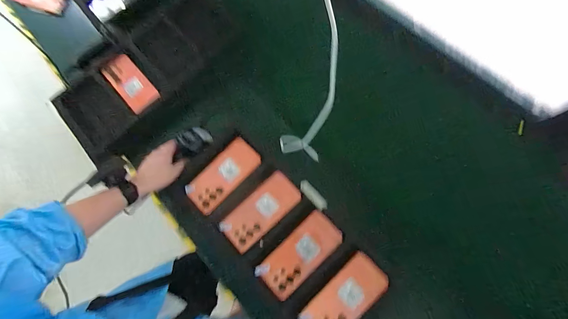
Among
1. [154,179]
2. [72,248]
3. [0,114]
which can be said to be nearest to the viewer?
[72,248]

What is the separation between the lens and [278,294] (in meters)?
0.541

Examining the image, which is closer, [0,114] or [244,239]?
[244,239]

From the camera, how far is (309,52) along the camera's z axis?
720 millimetres

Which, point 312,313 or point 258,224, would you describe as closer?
point 312,313

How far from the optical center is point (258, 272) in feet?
1.844

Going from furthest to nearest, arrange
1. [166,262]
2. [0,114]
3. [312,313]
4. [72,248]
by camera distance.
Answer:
1. [0,114]
2. [166,262]
3. [312,313]
4. [72,248]

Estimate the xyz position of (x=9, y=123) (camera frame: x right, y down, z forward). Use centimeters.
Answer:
(-159.0, -21.1, 161.6)

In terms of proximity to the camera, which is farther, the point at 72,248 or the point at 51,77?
the point at 51,77

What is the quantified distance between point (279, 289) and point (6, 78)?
2.081 meters

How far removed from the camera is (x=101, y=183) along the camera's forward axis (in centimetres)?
50.8

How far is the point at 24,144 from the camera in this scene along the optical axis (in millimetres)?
1658

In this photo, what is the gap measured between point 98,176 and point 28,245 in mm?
156

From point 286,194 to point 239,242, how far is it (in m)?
0.136

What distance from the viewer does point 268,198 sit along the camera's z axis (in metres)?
0.590

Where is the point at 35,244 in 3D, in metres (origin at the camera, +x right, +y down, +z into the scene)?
(-0.346, 0.118, 0.388)

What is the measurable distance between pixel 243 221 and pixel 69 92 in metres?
0.574

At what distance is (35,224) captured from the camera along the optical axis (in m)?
0.392

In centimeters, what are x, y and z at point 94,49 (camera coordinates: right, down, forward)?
(-51.4, -29.9, 75.8)

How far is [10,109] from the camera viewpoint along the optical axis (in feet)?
5.285

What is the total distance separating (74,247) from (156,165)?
215mm

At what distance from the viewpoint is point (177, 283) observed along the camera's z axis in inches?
23.50

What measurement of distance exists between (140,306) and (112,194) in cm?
19.9
